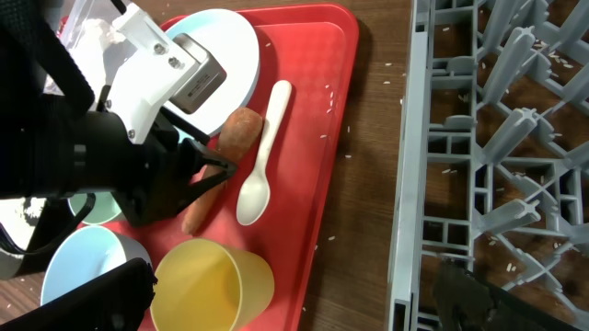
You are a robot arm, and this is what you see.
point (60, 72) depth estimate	15.1 centimeters.
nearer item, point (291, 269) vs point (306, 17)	Point (291, 269).
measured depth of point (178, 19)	40.4 centimeters.
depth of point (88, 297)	6.7 centimeters.
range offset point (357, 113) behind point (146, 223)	8.0 centimeters.
